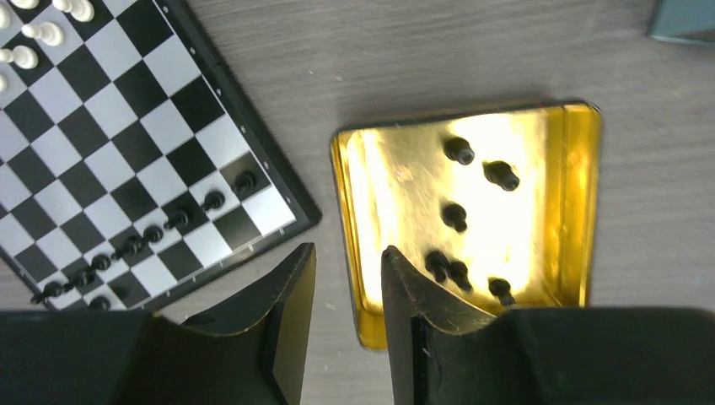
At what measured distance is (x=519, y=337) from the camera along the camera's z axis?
3.3 centimetres

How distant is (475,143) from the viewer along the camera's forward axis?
27.5 centimetres

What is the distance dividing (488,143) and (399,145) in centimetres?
6.7

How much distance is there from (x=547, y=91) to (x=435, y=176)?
3.94 inches

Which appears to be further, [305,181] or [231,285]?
[231,285]

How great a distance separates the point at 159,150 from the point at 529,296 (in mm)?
328

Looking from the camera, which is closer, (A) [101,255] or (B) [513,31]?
(B) [513,31]

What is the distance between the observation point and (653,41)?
0.810 feet

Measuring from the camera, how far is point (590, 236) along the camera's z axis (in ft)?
0.790

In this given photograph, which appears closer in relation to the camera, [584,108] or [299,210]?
[584,108]

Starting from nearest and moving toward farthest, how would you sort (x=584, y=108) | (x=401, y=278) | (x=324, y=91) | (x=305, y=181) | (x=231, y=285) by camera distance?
1. (x=401, y=278)
2. (x=584, y=108)
3. (x=324, y=91)
4. (x=305, y=181)
5. (x=231, y=285)

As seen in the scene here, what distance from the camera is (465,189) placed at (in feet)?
0.942

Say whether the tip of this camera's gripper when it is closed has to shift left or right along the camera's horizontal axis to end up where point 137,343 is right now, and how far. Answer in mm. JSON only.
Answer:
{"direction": "left", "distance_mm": 17}

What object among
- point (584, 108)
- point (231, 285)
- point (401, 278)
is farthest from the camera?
point (231, 285)

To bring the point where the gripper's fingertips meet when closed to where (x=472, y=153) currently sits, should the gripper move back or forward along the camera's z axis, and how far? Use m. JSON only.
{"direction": "forward", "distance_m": 0.101}

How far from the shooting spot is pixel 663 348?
32 millimetres

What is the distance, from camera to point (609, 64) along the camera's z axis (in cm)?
25.3

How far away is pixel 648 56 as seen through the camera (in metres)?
0.250

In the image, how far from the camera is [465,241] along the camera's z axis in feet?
0.985

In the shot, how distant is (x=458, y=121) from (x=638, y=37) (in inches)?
5.13

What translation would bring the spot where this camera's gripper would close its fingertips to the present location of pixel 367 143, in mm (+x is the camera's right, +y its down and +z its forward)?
(14, -67, 133)

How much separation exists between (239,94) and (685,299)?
0.398 metres

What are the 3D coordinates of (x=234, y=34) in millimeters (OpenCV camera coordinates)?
(-88, -129, 270)

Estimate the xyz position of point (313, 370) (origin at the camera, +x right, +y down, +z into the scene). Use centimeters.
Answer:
(-3.9, 16.2, 36.0)

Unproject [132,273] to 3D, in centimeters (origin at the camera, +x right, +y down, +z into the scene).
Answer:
(-19.7, 6.0, 32.3)

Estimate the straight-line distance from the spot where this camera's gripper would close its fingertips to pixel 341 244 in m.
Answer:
0.167

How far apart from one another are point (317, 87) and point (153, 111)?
0.126 m
